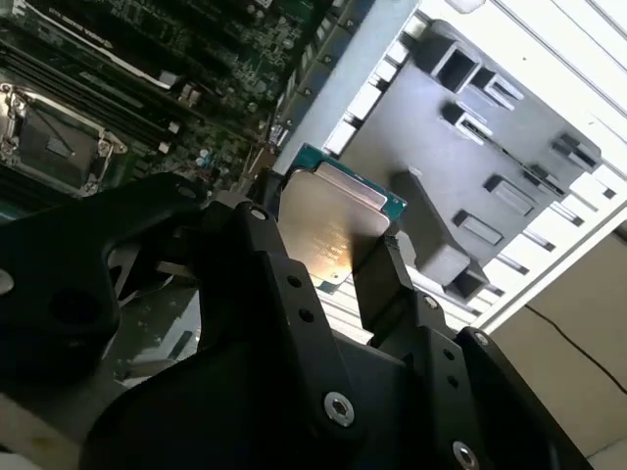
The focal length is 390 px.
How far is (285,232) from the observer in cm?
14.5

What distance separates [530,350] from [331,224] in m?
1.966

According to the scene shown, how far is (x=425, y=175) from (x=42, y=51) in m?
0.345

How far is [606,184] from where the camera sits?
0.402m

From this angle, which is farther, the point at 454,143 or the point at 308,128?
the point at 454,143

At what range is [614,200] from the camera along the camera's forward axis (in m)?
0.413

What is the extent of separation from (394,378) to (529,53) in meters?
0.359

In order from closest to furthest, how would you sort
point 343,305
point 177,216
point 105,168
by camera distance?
1. point 177,216
2. point 105,168
3. point 343,305

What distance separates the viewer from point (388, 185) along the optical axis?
388mm

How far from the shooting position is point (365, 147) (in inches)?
14.44

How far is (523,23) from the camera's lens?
1.062ft

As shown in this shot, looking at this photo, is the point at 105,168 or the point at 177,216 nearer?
the point at 177,216

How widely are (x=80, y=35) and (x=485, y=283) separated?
41.0 cm

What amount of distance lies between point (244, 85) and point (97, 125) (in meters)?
0.133

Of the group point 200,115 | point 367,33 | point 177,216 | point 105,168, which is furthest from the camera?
point 105,168

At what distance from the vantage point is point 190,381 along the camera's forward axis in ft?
0.211

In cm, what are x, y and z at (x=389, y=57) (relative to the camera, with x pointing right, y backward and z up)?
(6.6, -33.1, 15.2)

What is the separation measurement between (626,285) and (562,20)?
65.62 inches

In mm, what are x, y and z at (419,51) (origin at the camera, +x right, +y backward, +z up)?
(91, -326, 155)

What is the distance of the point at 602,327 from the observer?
1.683 meters

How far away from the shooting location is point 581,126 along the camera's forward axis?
37.1cm

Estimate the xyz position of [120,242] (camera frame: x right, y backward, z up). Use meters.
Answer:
(-0.039, -0.079, -0.002)

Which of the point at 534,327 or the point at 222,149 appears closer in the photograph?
the point at 222,149
